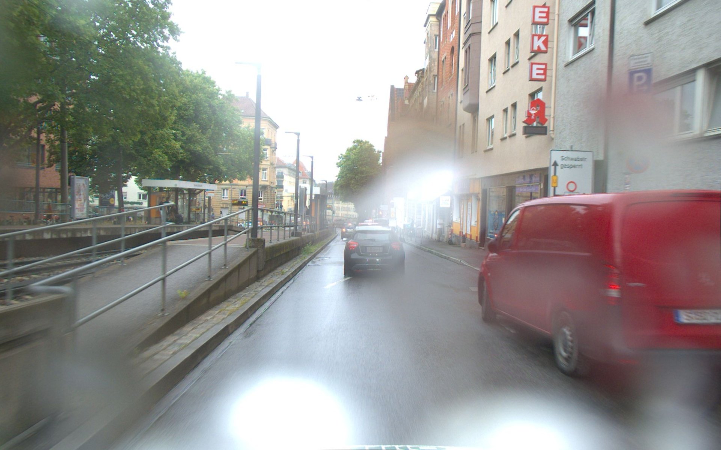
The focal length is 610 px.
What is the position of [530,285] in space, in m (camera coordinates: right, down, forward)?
(2.04, 0.76, 7.55)

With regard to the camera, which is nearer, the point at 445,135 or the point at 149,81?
the point at 149,81

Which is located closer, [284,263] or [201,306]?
[201,306]

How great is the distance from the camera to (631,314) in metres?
5.38

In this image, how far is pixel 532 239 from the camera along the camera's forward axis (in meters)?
7.64

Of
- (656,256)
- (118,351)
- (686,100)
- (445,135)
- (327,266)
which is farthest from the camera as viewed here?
(445,135)

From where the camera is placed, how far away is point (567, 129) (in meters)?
18.5

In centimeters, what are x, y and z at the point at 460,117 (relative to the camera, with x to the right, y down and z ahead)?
(604, -636, 3900)

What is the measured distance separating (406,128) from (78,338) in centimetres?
7693

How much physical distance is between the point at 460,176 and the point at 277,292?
78.7 feet

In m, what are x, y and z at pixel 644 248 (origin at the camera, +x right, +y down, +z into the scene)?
(2.24, 0.20, 4.88)

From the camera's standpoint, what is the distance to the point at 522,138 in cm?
2333

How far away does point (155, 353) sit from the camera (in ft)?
19.3

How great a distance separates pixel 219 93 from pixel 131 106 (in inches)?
1686

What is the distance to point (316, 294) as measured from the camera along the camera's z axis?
12.6 metres

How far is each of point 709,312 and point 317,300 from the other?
7.49 meters

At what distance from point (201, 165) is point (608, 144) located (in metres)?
53.0

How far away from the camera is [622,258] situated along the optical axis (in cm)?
535

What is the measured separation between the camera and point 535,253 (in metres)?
7.36

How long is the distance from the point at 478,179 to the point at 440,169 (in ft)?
49.2

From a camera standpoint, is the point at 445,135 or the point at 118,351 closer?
the point at 118,351

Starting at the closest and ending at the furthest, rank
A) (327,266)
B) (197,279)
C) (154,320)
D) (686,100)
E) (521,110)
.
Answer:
(154,320) → (197,279) → (686,100) → (327,266) → (521,110)

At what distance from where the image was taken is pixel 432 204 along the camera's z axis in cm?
5122
